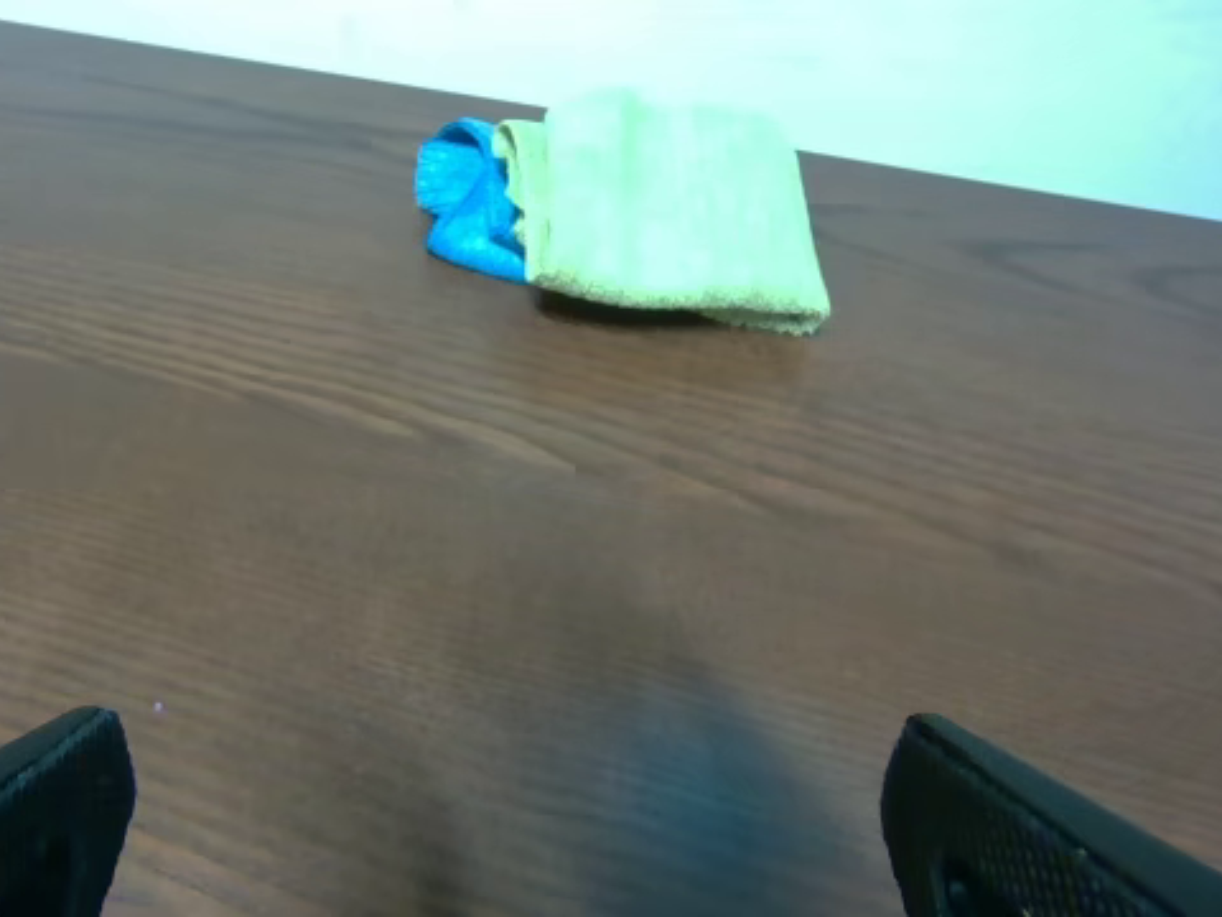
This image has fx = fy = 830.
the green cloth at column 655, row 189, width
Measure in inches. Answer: 5.6 inches
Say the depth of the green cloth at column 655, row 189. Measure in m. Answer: 0.382 metres
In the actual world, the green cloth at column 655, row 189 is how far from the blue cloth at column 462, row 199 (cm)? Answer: 10.1 centimetres
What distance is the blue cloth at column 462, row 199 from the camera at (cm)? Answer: 42.4 centimetres
